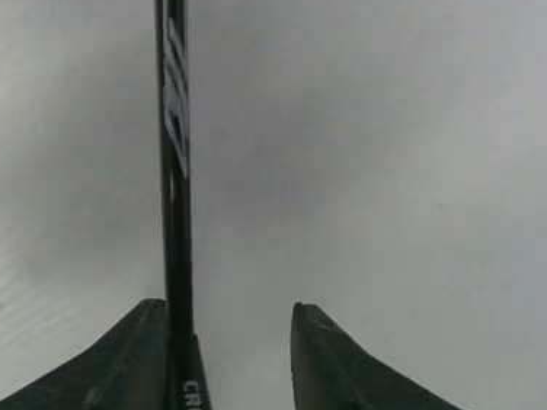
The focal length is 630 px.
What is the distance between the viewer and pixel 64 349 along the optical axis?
0.178m

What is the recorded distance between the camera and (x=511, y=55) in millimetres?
199

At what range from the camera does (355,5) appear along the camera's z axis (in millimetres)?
178

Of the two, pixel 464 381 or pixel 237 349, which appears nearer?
pixel 237 349

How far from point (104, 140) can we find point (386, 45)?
8.4 cm

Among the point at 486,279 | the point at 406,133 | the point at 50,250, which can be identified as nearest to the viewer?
the point at 50,250

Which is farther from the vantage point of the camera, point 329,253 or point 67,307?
point 329,253

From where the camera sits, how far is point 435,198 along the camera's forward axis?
0.205 m

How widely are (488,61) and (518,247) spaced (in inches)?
2.64

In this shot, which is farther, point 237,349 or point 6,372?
point 237,349

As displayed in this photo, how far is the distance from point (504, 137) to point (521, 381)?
0.328 feet

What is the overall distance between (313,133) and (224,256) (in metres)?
0.044

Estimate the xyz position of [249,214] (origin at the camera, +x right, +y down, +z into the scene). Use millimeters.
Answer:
(-7, 3, 185)

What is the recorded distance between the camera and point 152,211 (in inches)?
6.89

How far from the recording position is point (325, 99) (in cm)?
18.3

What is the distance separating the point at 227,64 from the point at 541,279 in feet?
0.463

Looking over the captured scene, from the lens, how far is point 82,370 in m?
0.096

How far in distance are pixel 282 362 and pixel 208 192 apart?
65mm

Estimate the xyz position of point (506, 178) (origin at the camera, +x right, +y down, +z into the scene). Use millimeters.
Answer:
(77, -9, 212)

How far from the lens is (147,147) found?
0.557 ft

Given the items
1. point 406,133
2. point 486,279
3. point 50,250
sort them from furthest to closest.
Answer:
point 486,279 → point 406,133 → point 50,250

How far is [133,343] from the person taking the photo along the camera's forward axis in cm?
11.0

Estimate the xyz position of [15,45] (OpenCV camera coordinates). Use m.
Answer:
(-0.063, -0.039, 0.151)
